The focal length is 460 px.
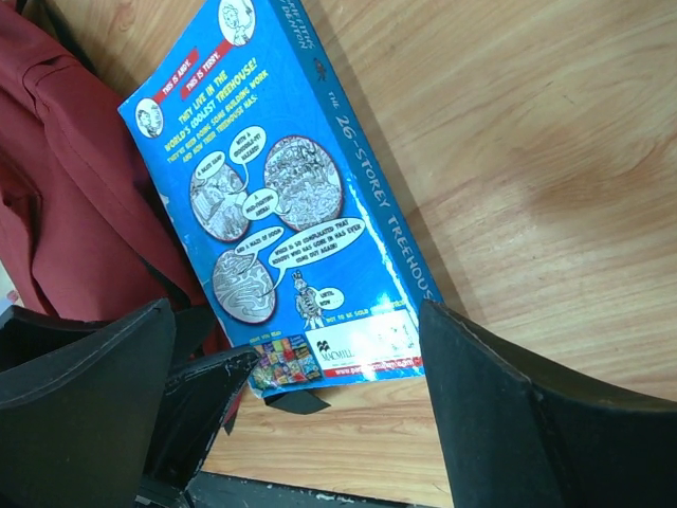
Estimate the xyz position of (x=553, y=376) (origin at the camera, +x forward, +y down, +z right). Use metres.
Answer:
(0.087, 0.022, 0.039)

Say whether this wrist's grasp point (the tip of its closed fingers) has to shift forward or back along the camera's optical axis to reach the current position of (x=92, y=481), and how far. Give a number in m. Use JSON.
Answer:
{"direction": "back", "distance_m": 0.063}

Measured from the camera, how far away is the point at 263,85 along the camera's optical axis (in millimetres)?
201

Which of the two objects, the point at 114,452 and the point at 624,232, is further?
the point at 624,232

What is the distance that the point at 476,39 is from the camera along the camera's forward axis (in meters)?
0.17

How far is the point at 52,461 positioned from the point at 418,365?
0.530 ft

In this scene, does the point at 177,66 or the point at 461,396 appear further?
the point at 177,66

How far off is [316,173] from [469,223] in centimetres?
6.8

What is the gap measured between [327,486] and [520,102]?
298 millimetres

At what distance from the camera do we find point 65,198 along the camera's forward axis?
0.29m

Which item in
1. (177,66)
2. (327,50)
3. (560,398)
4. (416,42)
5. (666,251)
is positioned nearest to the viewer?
(560,398)

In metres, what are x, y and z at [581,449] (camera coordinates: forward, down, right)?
(0.065, 0.027, 0.033)

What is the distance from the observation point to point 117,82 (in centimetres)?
31.0

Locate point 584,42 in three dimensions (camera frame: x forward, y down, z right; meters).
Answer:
(0.147, -0.066, 0.076)

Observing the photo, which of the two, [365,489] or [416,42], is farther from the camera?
[365,489]

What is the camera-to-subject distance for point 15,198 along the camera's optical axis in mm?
284

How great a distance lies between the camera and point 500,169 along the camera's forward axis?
17.7cm

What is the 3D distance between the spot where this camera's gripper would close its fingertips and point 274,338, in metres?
0.12

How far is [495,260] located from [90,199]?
9.54 inches

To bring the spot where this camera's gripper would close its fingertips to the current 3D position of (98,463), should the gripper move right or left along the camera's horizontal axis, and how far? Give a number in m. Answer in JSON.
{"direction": "left", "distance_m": 0.029}

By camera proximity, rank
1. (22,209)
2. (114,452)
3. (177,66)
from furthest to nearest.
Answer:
(22,209), (177,66), (114,452)

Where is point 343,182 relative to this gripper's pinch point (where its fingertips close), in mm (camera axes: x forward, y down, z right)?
(48, -48, 22)

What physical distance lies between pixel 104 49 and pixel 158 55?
0.07 meters

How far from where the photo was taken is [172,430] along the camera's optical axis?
0.22 m

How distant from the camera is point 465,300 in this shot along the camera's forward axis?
0.683 feet

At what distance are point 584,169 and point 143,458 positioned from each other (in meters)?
0.16

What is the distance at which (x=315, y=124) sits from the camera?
0.634 feet
